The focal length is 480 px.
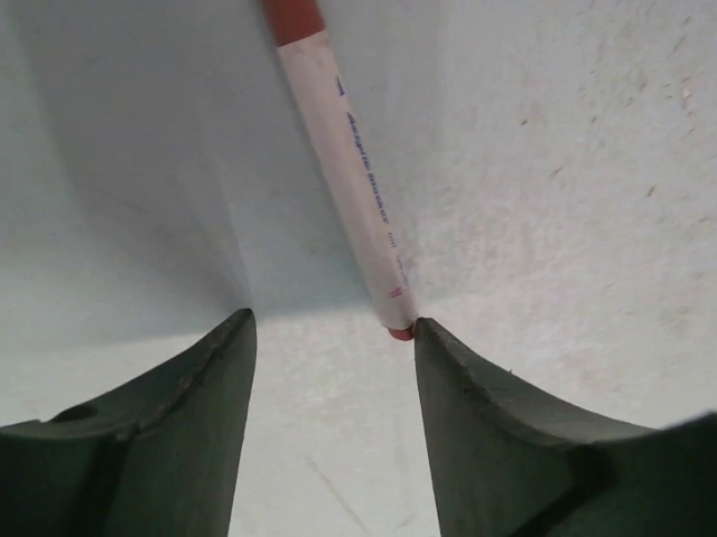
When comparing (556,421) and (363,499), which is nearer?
(556,421)

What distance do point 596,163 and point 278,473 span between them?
15.6cm

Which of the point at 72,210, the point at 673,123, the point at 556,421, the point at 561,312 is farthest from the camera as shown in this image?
the point at 561,312

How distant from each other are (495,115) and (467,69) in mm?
16

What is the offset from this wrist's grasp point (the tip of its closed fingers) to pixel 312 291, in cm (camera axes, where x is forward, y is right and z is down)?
(0.2, -0.7, -1.1)

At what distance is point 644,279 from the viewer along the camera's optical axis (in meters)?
0.174

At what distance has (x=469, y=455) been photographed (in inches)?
3.54

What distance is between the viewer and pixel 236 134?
0.415 feet

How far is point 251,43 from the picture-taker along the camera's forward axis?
0.387 ft

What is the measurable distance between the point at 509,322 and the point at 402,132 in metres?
0.079

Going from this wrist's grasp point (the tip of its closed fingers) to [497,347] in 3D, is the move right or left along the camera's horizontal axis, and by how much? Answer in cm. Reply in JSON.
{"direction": "right", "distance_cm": 5.8}

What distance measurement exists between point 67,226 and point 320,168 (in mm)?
72

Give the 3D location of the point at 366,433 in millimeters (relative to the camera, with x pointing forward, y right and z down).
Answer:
(182, 3, 63)

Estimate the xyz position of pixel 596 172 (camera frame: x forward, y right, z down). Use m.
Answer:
(0.151, 0.073, -0.030)

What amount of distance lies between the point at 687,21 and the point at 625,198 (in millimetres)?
51

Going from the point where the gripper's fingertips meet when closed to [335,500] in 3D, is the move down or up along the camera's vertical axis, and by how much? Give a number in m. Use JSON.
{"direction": "down", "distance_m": 0.077}

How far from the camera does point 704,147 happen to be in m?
0.155

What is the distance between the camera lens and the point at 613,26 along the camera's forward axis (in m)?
0.133

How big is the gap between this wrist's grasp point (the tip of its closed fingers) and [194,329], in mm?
44

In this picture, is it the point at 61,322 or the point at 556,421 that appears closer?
the point at 556,421

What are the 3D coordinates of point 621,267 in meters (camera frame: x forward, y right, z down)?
(0.170, 0.091, 0.000)

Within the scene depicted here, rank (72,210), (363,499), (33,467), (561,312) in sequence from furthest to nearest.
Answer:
(363,499)
(561,312)
(72,210)
(33,467)

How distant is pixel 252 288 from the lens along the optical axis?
0.482 feet

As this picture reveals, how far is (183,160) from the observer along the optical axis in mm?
127

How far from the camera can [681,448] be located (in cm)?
4.0

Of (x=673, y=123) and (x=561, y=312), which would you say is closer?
(x=673, y=123)

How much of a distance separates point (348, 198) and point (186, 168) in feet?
0.149
